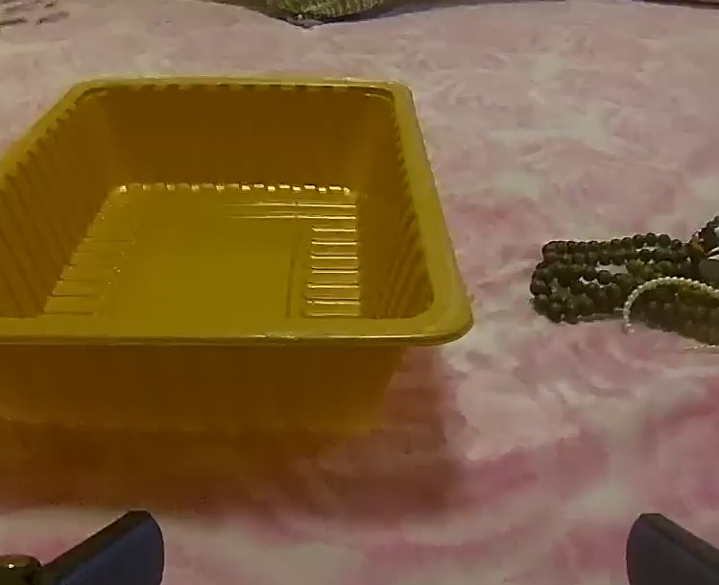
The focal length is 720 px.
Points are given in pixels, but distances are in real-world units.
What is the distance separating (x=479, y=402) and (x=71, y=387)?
0.516 ft

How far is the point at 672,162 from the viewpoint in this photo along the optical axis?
513 millimetres

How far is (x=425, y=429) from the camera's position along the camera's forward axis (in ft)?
0.877

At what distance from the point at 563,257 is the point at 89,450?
0.846ft

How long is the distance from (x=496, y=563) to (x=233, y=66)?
1.738 feet

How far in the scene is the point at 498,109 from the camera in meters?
0.572

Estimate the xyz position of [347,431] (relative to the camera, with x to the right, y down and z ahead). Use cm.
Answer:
(-0.5, 5.1, 26.3)

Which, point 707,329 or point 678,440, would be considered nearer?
point 678,440

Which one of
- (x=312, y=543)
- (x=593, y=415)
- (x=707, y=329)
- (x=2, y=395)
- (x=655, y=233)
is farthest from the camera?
(x=655, y=233)

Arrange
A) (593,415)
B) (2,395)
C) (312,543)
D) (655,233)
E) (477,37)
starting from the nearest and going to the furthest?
(312,543)
(2,395)
(593,415)
(655,233)
(477,37)

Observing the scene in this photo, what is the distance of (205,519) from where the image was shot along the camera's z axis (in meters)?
0.228

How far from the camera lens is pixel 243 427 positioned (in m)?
0.254

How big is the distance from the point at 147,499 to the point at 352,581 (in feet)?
0.254

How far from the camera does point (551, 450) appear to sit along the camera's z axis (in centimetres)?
25.9

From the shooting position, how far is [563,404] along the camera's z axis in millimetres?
282

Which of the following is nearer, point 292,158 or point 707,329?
point 707,329

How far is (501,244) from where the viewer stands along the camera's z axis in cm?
40.2

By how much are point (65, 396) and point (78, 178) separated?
0.182 metres

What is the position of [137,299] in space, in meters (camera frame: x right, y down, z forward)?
(-0.109, 0.002, 0.340)

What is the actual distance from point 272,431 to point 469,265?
166 millimetres

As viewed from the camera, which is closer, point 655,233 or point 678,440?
point 678,440

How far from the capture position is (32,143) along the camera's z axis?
34.1 centimetres

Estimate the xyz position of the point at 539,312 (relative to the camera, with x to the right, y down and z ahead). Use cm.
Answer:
(8.9, 0.9, 34.7)
